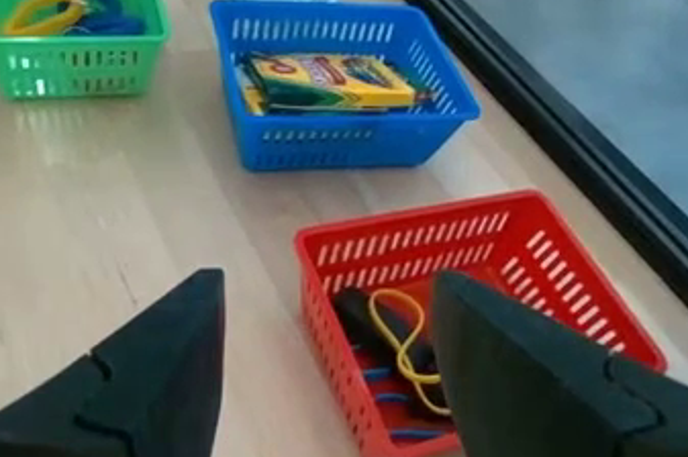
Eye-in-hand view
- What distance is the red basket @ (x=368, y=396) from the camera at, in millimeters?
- 269 millimeters
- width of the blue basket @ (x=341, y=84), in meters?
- 0.155 meters
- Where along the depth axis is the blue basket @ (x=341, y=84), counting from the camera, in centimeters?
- 42.4 centimeters
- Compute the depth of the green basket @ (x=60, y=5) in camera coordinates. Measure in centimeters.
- 47.5 centimeters
